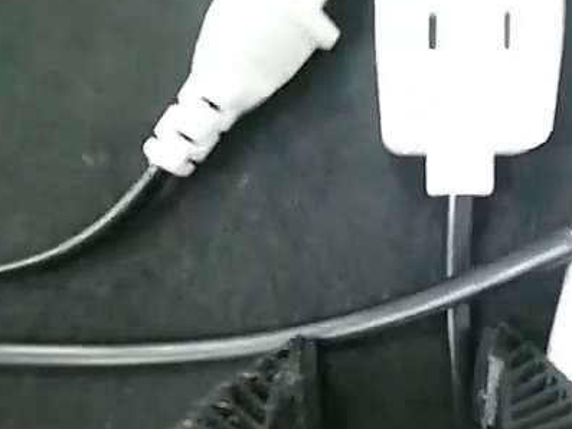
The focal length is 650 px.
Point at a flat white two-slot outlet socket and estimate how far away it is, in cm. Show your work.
Position in the image: (468, 45)
Edges: (376, 66), (559, 66)
Apparent size = 559 - 376 = 183 px
Physical size: about 3.0 cm
Distance from the camera = focal length * physical size / apparent size = 650 * 3.0 / 183 = 10.7 cm
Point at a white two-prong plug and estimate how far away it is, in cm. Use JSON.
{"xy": [261, 35], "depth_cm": 10.9}
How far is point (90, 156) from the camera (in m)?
0.12
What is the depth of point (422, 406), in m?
0.12
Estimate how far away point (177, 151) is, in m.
0.12
